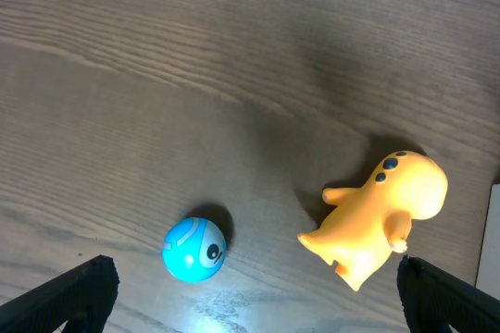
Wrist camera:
**Sliding the camera sideways to centre the yellow dinosaur toy at <364, 230>, which way should it move, right or left?**
Right.

**Quick one: tapping the blue ball at <194, 245> to move it farther from the yellow dinosaur toy at <364, 230>. right or left side, as seen in the image?**
Right.

**Sweeping left in the camera image, does the gripper travel away from or toward the blue ball at <194, 245>?**
Toward.

